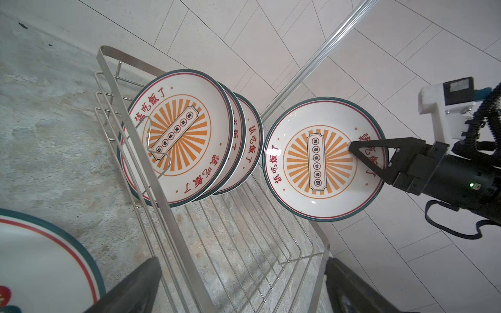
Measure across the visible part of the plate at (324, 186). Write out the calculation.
Real size ≈ 20.1 cm
Edges: (320, 220), (325, 97)
Apparent size = √((325 - 320)² + (220 - 97)²) = 123 px
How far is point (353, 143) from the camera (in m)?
0.298
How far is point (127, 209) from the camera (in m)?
0.241
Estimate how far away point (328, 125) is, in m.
0.314
